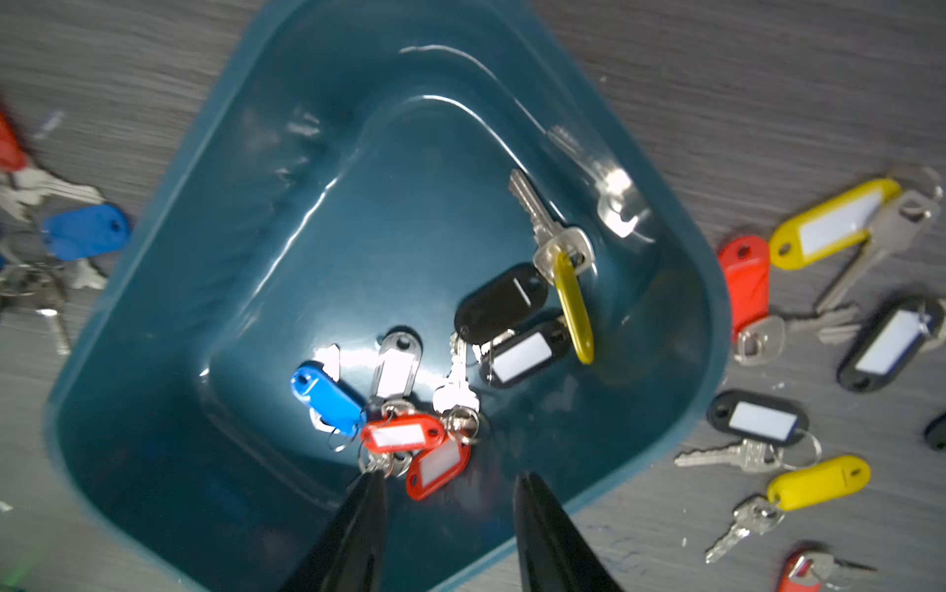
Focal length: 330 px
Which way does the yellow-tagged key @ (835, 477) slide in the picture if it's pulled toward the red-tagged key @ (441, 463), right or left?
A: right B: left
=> B
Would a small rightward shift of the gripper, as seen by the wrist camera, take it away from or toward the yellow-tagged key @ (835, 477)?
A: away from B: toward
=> B
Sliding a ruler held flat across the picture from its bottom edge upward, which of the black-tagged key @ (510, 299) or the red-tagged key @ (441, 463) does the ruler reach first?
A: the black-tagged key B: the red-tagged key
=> B
